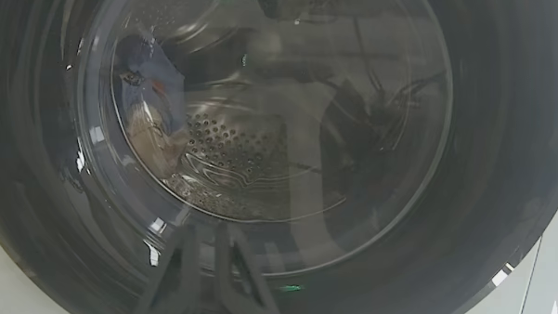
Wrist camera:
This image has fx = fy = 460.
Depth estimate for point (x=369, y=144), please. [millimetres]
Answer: Around 379 millimetres
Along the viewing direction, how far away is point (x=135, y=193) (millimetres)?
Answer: Around 397 millimetres
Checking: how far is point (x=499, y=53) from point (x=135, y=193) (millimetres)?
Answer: Around 303 millimetres
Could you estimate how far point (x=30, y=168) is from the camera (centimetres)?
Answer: Around 33.1 centimetres
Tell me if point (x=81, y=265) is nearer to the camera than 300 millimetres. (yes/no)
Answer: No
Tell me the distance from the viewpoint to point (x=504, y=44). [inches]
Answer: Around 12.4 inches
